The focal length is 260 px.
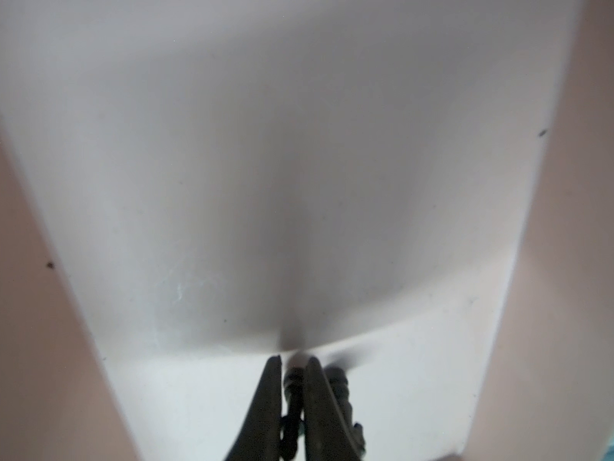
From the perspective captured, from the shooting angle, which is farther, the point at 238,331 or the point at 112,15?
the point at 238,331

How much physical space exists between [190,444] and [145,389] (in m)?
0.038

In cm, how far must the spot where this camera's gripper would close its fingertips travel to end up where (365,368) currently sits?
4.0

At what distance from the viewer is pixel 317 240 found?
0.091m

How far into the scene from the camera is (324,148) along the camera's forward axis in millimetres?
80

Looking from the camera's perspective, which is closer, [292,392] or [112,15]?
[112,15]

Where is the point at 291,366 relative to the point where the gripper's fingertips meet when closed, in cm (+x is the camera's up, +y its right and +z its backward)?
(-0.5, -0.1, -1.4)

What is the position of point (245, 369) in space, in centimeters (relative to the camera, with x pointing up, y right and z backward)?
(-5.3, -2.6, -10.6)

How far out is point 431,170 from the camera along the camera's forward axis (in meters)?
0.090

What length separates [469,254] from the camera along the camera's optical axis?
0.106 meters

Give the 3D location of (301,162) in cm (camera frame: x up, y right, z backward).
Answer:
(2.0, -0.2, -8.1)

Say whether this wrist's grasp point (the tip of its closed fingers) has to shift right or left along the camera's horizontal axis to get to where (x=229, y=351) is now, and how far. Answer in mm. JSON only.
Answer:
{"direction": "left", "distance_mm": 25}

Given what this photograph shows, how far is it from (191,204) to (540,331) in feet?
0.458

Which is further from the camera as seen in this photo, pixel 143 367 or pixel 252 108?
pixel 143 367

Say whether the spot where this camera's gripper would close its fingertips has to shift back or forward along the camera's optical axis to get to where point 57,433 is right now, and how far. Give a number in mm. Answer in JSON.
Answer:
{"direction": "back", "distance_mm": 17}

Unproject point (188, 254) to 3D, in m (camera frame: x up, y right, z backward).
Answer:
(-0.008, -0.040, -0.085)

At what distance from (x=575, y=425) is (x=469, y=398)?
4.4cm

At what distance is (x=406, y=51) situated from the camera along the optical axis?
0.246 ft

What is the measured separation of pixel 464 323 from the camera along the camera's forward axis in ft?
0.391

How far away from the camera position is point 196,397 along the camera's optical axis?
0.108 m

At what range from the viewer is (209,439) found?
11.9 cm

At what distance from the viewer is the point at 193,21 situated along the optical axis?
6.3cm

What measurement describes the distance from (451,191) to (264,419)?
0.089 metres

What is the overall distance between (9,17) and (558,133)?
0.161m

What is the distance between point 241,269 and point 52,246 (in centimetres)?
5.8
